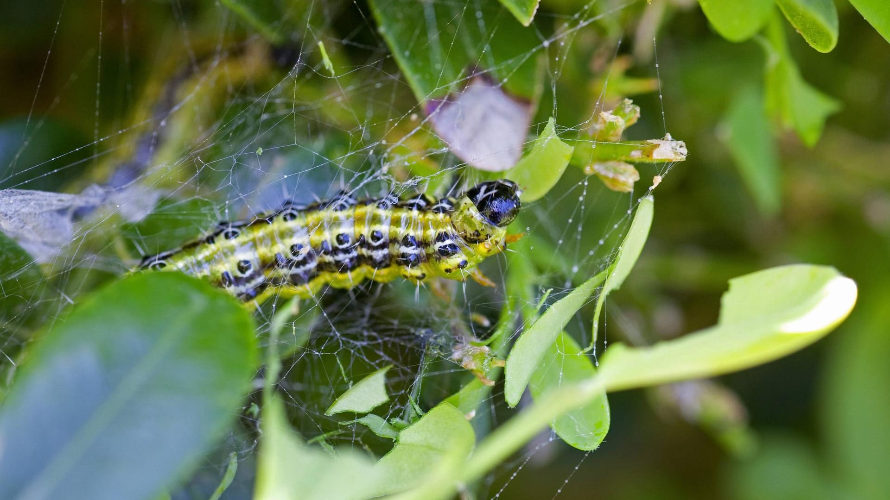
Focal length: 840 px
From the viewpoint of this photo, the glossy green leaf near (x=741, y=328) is 5.0 cm away.
